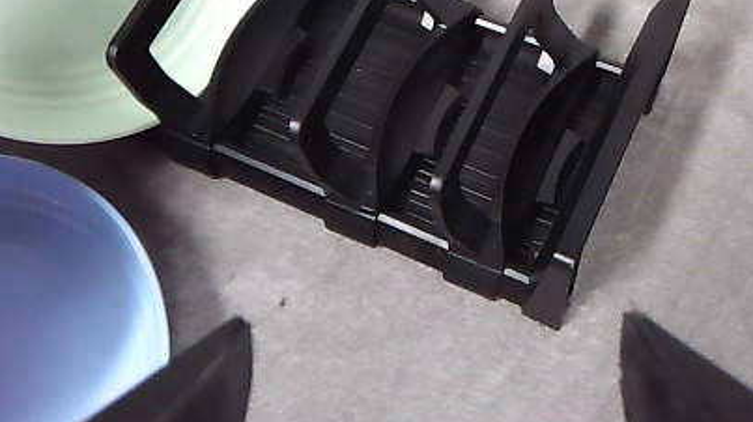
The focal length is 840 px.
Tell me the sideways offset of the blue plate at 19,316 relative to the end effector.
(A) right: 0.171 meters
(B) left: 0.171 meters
B

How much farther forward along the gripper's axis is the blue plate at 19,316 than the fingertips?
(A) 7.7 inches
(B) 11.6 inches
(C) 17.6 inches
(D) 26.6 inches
A

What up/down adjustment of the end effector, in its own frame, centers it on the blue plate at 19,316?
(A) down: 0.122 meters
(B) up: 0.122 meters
A

